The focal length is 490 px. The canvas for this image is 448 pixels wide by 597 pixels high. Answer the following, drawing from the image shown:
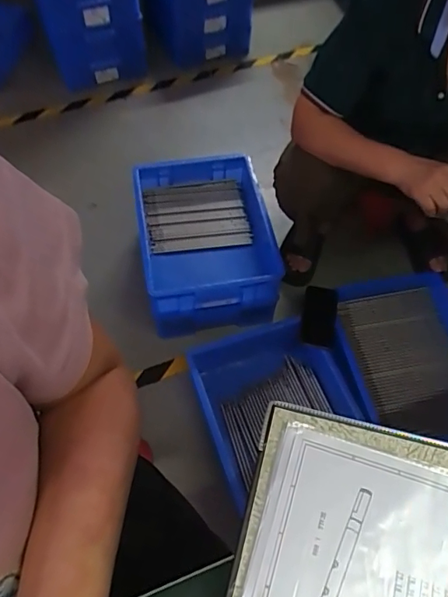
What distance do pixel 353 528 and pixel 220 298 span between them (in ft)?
2.727

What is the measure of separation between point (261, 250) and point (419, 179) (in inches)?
15.68

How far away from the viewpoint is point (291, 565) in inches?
8.99

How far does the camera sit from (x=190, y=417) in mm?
1053

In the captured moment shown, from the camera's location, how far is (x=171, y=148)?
1350 millimetres

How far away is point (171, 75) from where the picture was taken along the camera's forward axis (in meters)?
1.479

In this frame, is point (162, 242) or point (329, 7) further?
point (329, 7)

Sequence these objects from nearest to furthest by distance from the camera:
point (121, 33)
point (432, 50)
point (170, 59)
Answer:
point (432, 50), point (121, 33), point (170, 59)

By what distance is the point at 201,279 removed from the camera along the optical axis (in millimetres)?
1026

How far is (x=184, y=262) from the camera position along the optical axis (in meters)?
1.104

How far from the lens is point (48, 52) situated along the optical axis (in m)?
1.330

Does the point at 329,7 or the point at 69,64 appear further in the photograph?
the point at 329,7

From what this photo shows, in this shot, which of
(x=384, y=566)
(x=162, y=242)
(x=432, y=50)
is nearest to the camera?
(x=384, y=566)

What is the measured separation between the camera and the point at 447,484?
9.75 inches

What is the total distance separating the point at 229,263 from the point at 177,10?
0.754 meters

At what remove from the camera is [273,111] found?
57.07 inches

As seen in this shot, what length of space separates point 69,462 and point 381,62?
2.693 ft

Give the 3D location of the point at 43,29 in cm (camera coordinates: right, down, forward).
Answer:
(-49.5, -74.0, 133.7)

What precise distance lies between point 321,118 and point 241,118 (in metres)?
0.611

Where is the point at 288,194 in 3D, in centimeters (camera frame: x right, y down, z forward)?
(13.3, -21.5, 101.1)

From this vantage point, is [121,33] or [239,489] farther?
[121,33]

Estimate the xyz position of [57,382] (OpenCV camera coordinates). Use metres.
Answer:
(-0.092, 0.047, 0.269)

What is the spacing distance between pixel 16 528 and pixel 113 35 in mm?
1338
